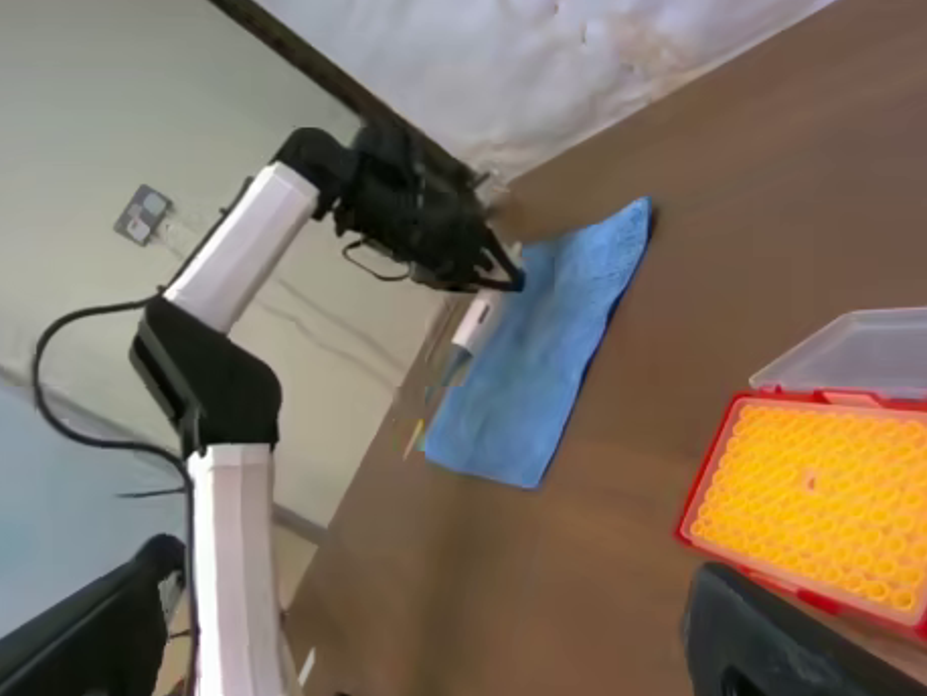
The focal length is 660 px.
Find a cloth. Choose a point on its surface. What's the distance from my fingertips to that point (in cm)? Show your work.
Where the fingertips would meet: pixel (423, 601), depth ~ 9.7 cm
Cloth: pixel (498, 423), depth ~ 69.9 cm
Forward = object depth - fingertip depth = 69.9 - 9.7 = 60.2 cm
Right of the fingertips ~ 8.1 cm
Down from the fingertips ~ 2.6 cm
Distance = sqrt(forward**2 + right**2 + down**2) = sqrt(60.2**2 + 8.1**2 + 2.6**2) = 60.8 cm
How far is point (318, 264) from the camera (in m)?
1.920
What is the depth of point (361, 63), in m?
1.024
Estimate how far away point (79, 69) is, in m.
1.692
